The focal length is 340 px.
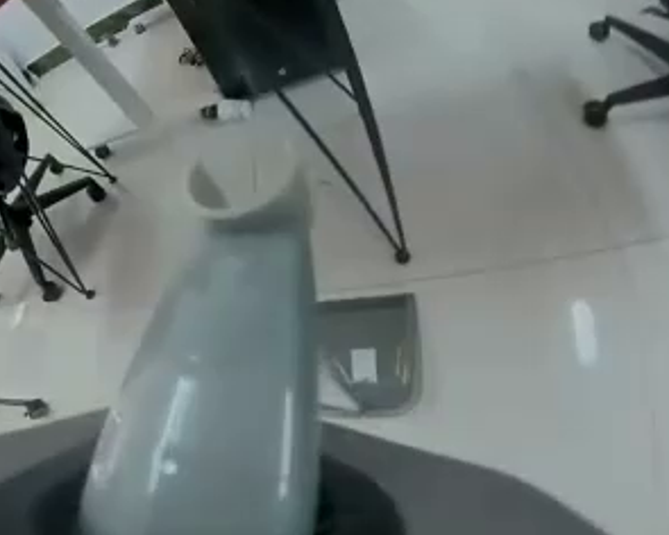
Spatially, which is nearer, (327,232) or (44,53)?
(327,232)

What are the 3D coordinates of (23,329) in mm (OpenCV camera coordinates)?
(-982, 245, 804)

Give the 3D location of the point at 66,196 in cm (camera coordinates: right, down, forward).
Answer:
(-92.6, -24.6, 93.1)

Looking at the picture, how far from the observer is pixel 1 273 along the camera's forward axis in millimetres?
899

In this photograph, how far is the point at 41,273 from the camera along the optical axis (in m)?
0.797

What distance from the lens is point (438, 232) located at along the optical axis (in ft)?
2.677

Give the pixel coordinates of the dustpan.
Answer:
(366, 352)

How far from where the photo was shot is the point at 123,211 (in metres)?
0.936

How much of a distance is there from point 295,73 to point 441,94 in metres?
0.436

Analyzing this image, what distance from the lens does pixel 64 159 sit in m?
1.080

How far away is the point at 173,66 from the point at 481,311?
1.420 meters

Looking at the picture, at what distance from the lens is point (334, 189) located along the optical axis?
2.891ft

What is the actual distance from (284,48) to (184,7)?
31.5cm

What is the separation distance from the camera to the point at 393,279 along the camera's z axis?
78.7cm

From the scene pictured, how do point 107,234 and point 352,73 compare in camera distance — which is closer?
point 352,73

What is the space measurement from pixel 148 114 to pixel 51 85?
4.022 feet

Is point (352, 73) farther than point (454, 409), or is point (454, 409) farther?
point (454, 409)

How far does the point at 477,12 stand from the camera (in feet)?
3.550
